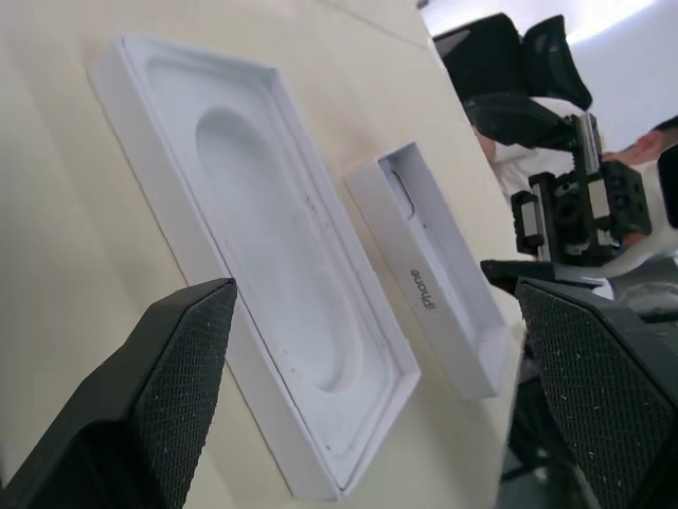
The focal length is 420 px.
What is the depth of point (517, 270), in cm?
20.2
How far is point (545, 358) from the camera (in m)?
0.089
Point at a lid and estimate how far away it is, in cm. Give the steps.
Position in the image: (440, 308)
Edge pixels: (378, 159), (498, 388)
Size in pixels = sqrt((498 - 378)**2 + (388 - 159)**2) = 259 px
Actual size ~ 19.4 cm
Depth = focal length * actual size / size in pixels = 420 * 19.4 / 259 = 31.5 cm
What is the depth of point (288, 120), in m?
0.221
